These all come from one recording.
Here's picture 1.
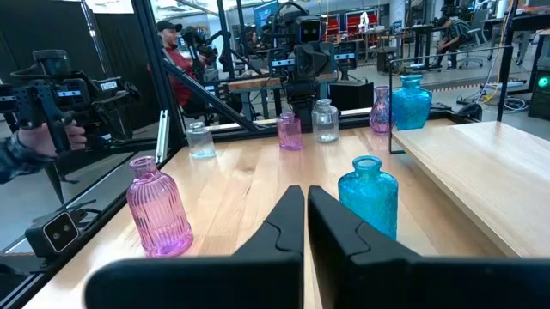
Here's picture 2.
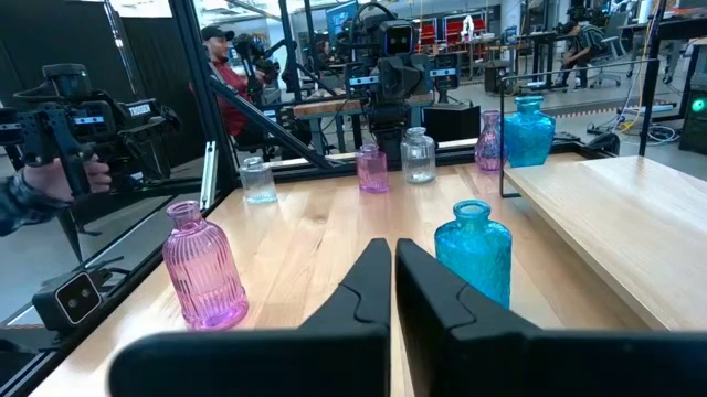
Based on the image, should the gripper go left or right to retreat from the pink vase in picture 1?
Right.
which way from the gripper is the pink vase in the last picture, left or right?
Left.
